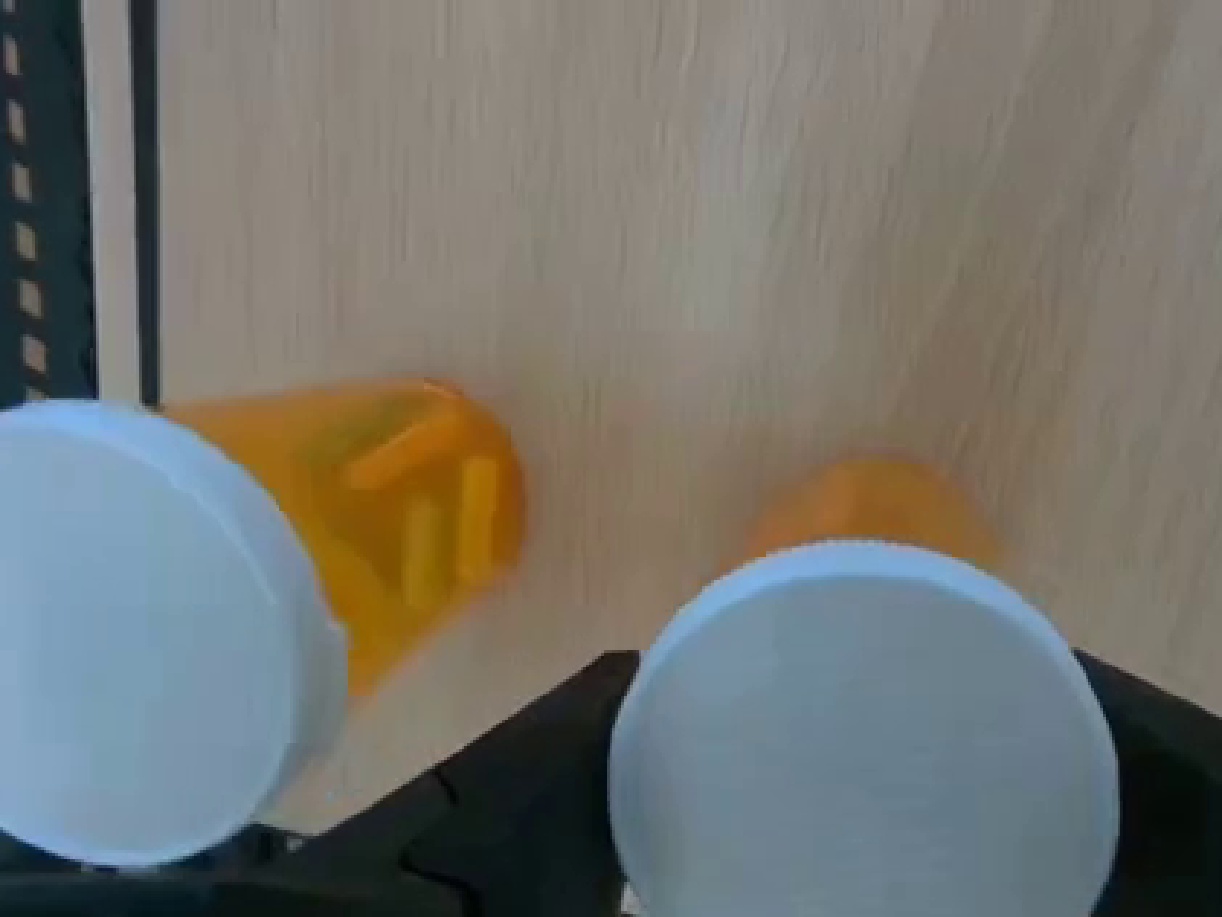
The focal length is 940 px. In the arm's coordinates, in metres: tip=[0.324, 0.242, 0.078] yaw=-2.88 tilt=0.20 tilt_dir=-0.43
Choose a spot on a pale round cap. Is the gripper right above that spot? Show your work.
Pale round cap: pixel (863, 758)
Where the gripper would land: (838, 695)
Offset right in the picture ~ 0.004 m
Offset up in the picture ~ 0.005 m, ignoring height (the point only appears below the landing spot because of the viewpoint)
Picture right, in the arm's axes = (cos(yaw), sin(yaw)) = (cos(-2.88), sin(-2.88)) = (-0.966, -0.259)
Picture up, in the arm's axes = (-sin(yaw), cos(yaw)) = (0.259, -0.966)
Move = offset right * picture right + offset up * picture up = 0.004 * (-0.966, -0.259) + 0.005 * (0.259, -0.966) = (-0.003, -0.006) m
Goal = tip + move = (0.324, 0.242) + (-0.003, -0.006) = (0.321, 0.236) m
Length of the move = sqrt((-0.003)**2 + (-0.006)**2) = 0.007 m
Lined up (within 0.02 m)? 0.007 < 0.02, so yes
